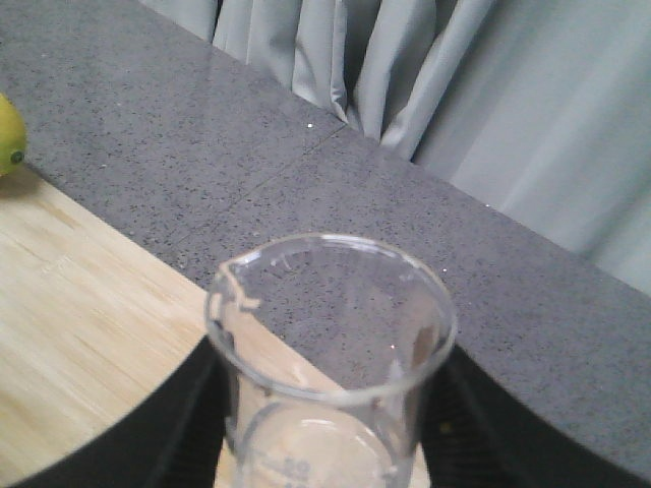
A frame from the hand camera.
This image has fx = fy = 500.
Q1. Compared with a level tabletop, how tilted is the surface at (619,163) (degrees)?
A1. 86°

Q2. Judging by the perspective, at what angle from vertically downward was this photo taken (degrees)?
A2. 54°

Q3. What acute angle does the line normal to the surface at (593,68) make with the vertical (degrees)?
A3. 86°

